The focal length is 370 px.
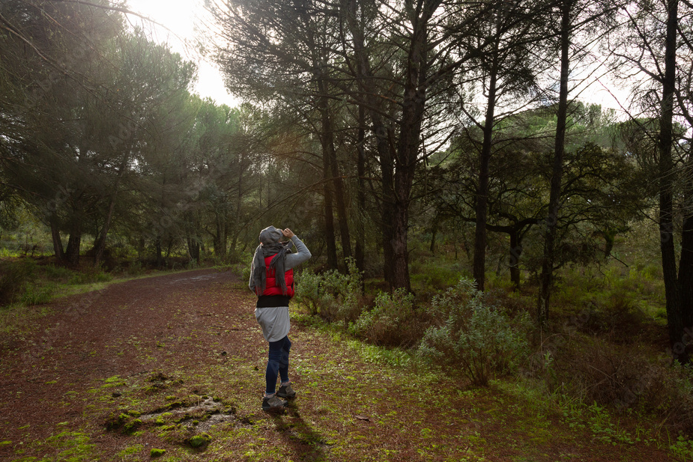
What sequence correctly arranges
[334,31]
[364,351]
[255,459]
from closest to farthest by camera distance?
[255,459]
[364,351]
[334,31]

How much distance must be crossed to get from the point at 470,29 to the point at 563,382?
5.98 metres

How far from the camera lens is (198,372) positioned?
487 cm

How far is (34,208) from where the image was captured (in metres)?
10.8

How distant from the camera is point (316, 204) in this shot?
15124 millimetres

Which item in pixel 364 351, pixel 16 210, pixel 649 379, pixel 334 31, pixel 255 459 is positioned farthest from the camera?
pixel 16 210

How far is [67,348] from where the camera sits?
5.67m

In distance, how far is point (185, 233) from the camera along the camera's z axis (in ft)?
80.5

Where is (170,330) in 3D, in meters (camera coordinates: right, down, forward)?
(-3.41, 1.93, 7.11)

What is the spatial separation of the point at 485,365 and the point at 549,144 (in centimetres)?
1086

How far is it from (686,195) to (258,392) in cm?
682

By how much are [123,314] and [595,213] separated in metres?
13.8

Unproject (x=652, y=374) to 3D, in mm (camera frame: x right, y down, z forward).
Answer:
(3419, 1601, 4057)

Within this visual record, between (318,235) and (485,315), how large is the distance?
505 inches

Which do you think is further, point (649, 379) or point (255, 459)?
point (649, 379)

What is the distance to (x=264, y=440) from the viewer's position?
3203 millimetres

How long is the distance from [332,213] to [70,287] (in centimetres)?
958

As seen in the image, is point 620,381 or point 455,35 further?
point 455,35

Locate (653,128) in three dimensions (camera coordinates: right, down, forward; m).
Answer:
(6.58, -2.20, 7.80)

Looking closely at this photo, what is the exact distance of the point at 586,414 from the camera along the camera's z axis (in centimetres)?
392

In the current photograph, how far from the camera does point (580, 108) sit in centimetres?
1084

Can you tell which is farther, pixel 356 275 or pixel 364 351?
pixel 356 275

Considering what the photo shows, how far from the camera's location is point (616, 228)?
1275 centimetres
